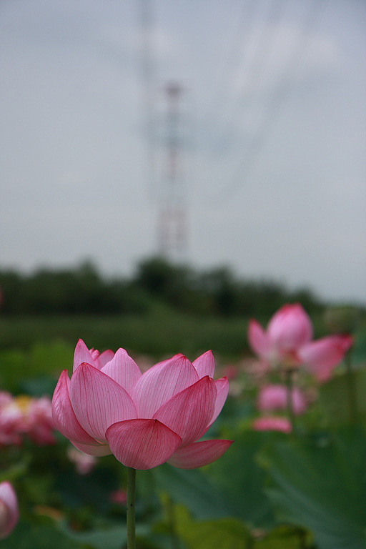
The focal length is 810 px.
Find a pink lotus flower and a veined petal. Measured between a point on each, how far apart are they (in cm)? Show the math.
Pink lotus flower: pixel (141, 409), depth ≈ 86.4 cm
Veined petal: pixel (99, 401), depth ≈ 84.1 cm
Offset in the image plane ≈ 4.4 cm
Depth offset = 86.4 - 84.1 = 2.3 cm
Straight-line distance = sqrt(offset in the image plane^2 + depth offset^2) = sqrt(4.4^2 + 2.3^2) = 5.0 cm
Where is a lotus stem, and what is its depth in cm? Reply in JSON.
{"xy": [351, 389], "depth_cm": 167.1}
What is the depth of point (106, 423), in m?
0.850
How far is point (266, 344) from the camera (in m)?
1.610
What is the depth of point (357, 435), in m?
1.545
